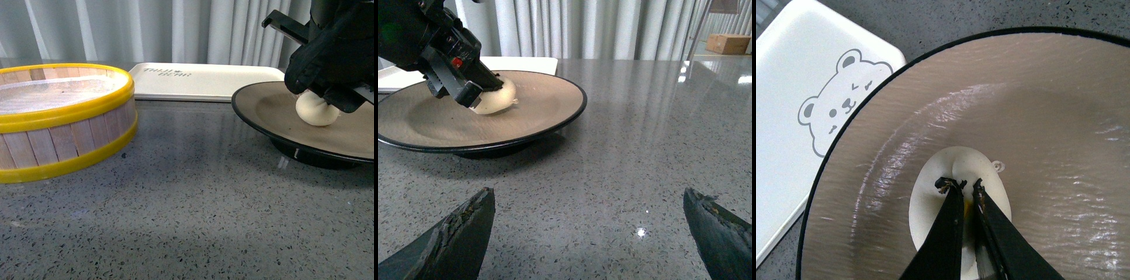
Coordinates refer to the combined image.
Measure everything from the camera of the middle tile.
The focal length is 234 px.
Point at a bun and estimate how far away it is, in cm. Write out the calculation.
Pixel: (498, 99)
Endpoints: (480, 114), (514, 84)
Span in the image = sqrt((514 - 480)^2 + (114 - 84)^2) = 45 px
Actual span: about 5.6 cm
Depth = focal length * actual span / span in the image = 234 * 5.6 / 45 = 29.1 cm
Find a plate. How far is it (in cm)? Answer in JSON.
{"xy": [548, 93], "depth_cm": 31.7}
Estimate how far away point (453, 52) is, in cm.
22.0
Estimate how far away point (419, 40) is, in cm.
19.6
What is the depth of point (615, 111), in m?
0.36
